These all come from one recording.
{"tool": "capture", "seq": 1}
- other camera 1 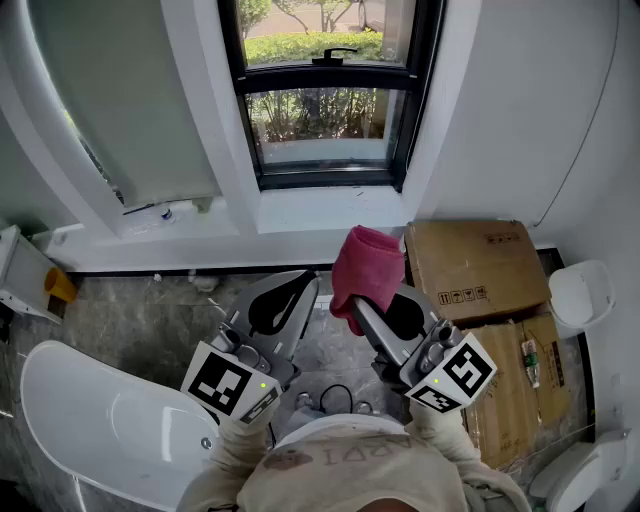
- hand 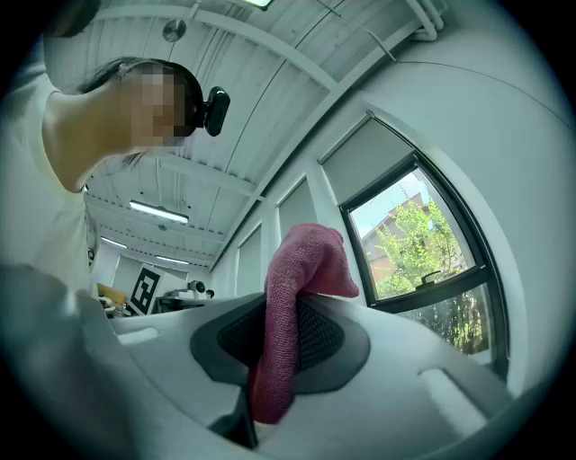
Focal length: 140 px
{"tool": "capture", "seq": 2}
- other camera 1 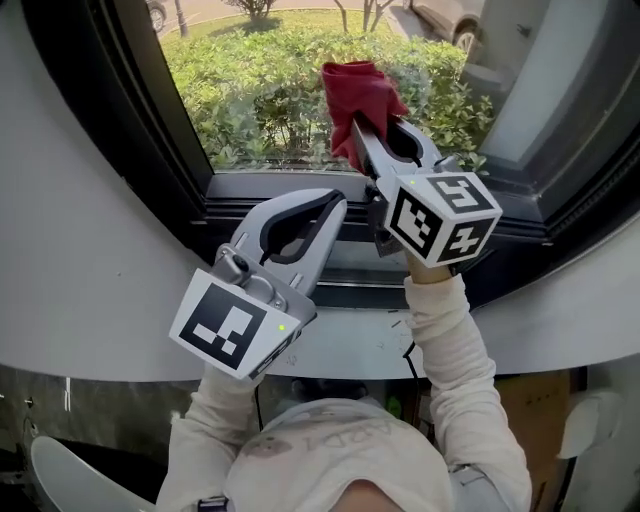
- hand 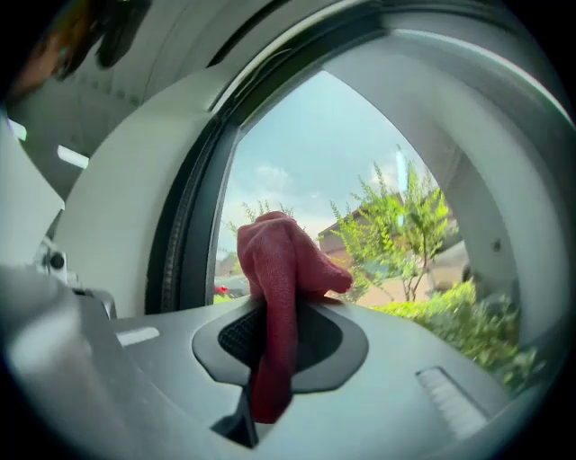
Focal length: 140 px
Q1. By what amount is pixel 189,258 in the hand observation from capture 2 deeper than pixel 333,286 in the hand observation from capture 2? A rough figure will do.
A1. 15cm

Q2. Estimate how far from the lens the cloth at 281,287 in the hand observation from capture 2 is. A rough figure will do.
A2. 9cm

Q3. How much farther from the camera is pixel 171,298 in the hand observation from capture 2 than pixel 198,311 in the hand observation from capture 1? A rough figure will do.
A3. 13cm

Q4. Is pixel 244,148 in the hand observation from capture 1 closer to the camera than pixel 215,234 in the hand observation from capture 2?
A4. No

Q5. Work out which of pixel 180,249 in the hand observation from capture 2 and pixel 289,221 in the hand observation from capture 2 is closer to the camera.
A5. Pixel 289,221 in the hand observation from capture 2

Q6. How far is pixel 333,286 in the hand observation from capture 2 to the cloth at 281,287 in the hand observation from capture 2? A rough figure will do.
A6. 4cm

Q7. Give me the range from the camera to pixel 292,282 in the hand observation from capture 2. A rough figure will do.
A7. 9cm

